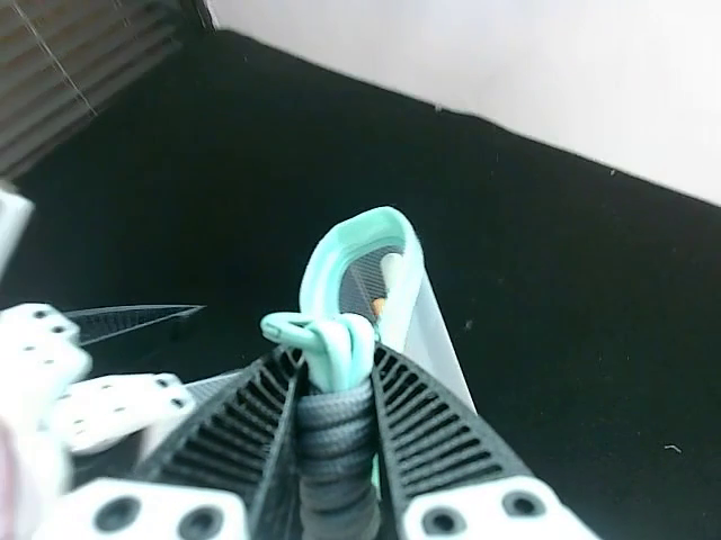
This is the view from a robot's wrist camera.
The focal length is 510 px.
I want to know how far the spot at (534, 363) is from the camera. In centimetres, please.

38.6 centimetres

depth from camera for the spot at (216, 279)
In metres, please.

0.471 metres

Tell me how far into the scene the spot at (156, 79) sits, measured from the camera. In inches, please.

26.6 inches

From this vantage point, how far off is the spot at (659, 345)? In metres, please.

0.385 metres

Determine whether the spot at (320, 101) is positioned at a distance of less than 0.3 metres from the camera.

no

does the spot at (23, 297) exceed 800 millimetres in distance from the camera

no

